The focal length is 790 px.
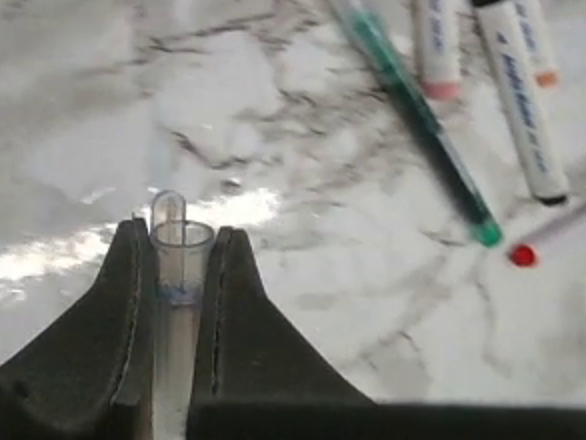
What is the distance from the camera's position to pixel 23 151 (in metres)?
0.200

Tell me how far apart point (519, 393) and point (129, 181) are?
8.34 inches

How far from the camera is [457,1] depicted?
0.287m

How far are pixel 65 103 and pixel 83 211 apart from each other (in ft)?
0.100

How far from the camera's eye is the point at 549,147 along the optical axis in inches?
12.48

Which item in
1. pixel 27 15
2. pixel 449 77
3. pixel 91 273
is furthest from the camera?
pixel 449 77

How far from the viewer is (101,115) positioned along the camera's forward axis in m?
0.211

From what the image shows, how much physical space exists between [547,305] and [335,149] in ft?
0.471

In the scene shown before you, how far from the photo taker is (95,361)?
8.5cm

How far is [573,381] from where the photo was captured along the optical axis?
0.376 meters

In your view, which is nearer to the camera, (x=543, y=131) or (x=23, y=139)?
(x=23, y=139)

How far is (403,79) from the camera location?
0.266 m

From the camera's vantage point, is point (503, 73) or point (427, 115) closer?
point (427, 115)

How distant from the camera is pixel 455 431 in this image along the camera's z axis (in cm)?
3.4

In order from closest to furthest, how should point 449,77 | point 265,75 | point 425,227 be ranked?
point 265,75, point 449,77, point 425,227

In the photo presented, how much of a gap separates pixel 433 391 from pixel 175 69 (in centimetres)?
17.0

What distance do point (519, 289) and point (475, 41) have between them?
108mm

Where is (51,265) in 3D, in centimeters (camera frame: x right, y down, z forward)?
(-6.6, 1.2, 21.1)

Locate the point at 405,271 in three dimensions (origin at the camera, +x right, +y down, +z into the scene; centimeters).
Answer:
(4.1, 1.8, 29.6)

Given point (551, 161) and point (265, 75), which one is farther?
point (551, 161)

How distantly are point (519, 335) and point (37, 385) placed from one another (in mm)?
296

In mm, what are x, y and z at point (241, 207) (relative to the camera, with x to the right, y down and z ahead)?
(-17, -4, 246)

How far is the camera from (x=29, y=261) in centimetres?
20.7
